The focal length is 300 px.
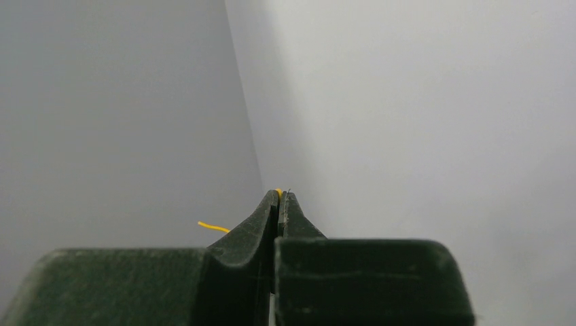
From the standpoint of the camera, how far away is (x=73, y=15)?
0.540 m

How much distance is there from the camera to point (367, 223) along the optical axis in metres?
0.447

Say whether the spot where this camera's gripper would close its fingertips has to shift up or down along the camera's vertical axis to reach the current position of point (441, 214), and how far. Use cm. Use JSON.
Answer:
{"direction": "down", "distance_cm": 4.0}

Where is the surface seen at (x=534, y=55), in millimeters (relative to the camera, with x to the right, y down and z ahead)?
(180, -79, 217)

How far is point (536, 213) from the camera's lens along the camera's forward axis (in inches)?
9.58

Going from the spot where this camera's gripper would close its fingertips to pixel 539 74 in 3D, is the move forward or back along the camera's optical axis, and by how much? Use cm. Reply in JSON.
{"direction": "forward", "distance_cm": 6.9}

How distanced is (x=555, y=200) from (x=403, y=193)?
0.490 ft

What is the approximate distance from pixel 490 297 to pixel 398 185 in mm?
146

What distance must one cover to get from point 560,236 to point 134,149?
70.4 centimetres

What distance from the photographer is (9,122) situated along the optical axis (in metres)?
0.533

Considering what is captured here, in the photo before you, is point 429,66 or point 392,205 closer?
point 429,66

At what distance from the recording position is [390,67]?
333mm

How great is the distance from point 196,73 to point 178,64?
4.3 centimetres

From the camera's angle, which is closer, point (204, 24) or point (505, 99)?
point (505, 99)

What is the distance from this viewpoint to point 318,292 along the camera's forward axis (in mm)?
30

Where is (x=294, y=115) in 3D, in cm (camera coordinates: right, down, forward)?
(0.2, -8.6, 54.3)

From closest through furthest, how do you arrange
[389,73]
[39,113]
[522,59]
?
[522,59] → [389,73] → [39,113]

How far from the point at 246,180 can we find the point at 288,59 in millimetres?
385

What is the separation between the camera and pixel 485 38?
24.4 centimetres

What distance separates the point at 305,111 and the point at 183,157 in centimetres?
35.2

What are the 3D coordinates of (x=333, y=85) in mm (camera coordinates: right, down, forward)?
(58, -109, 422)

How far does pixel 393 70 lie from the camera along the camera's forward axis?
0.330 meters

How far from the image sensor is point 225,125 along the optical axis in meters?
0.731

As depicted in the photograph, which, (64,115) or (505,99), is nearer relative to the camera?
(505,99)

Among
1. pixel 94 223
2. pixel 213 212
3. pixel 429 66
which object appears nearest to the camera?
pixel 429 66

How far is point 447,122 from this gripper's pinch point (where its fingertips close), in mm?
223

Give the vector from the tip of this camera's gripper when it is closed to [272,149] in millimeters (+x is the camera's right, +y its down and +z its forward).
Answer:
(-42, -46, 532)
